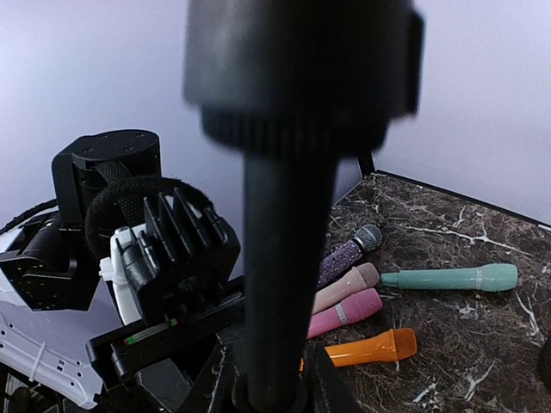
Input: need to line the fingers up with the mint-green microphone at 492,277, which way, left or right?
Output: Right.
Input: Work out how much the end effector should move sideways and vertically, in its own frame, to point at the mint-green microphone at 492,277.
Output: Right: 34 cm; down: 16 cm.
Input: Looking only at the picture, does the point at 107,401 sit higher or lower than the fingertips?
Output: Lower.
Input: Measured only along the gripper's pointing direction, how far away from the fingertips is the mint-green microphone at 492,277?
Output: 21 cm.
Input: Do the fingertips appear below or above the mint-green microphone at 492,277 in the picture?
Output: Below.
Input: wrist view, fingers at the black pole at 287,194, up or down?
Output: Up.
